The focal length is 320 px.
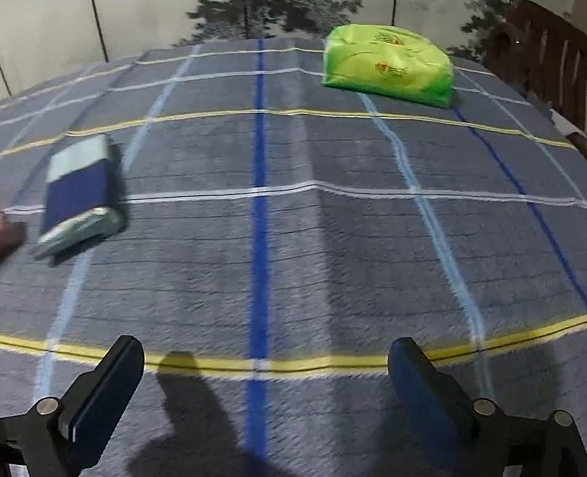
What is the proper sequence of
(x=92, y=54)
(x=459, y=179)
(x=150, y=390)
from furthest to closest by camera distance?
(x=92, y=54) → (x=459, y=179) → (x=150, y=390)

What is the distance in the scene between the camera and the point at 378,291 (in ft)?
0.49

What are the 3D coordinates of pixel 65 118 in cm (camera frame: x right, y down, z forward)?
(-26.9, -14.9, 29.3)

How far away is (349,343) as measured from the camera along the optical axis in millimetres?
133

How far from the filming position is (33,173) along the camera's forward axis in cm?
21.8

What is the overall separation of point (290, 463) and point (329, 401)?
3.0cm

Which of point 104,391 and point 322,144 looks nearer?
point 104,391

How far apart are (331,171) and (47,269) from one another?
0.20m

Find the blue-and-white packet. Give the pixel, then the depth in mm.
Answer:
(80,193), 174 mm

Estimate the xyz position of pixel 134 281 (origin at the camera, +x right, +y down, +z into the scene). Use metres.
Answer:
(-0.082, 0.022, 0.150)

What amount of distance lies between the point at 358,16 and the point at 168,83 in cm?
84.3

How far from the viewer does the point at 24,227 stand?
17.4 centimetres

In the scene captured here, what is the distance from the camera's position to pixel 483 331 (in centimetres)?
13.6

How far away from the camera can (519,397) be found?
0.364 feet

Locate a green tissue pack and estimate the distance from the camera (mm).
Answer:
(388, 65), 276 mm

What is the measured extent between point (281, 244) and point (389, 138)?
0.14 meters

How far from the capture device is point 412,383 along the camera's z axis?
0.09 meters

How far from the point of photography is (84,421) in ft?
0.19

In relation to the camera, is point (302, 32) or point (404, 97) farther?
point (302, 32)
